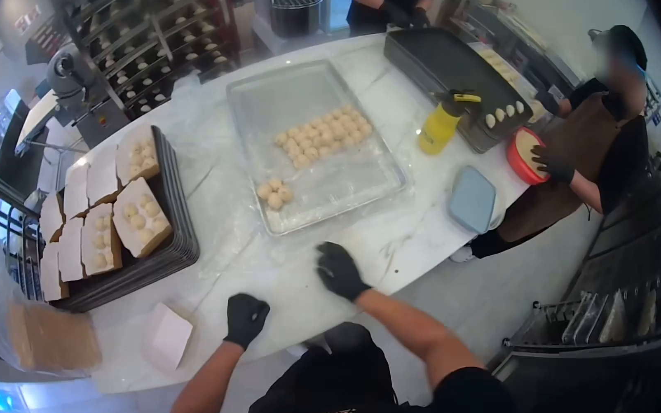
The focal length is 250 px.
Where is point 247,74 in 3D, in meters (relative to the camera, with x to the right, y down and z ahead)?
(-0.291, -0.476, 0.784)

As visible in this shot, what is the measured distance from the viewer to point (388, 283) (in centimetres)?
61.6

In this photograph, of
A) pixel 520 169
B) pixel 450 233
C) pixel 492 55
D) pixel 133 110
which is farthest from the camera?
pixel 492 55

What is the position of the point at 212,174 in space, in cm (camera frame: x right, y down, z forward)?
(-33.2, -9.1, 65.6)

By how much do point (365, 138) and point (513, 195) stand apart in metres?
0.55

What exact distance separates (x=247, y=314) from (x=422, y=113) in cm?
85.0

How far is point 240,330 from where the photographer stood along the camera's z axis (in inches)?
19.67

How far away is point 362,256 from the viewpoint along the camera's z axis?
62.1cm

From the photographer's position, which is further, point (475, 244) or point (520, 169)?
point (475, 244)

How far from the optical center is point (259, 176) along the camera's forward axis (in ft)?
2.13

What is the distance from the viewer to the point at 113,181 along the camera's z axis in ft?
1.54

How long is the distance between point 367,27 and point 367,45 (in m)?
0.32

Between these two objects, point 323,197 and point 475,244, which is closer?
point 323,197

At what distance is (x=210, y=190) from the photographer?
643 mm

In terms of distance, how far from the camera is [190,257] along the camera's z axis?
0.53 meters

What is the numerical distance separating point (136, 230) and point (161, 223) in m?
0.08

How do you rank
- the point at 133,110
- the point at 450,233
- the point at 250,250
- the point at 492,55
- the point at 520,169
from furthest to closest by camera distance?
the point at 492,55, the point at 133,110, the point at 520,169, the point at 450,233, the point at 250,250

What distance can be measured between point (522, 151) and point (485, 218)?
12.34 inches

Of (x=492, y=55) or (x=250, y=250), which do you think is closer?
(x=250, y=250)

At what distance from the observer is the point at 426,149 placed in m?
0.71

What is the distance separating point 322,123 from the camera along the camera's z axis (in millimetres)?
717

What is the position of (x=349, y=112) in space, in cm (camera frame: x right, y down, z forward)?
(6.1, -28.6, 73.7)

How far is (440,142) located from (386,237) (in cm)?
32.6
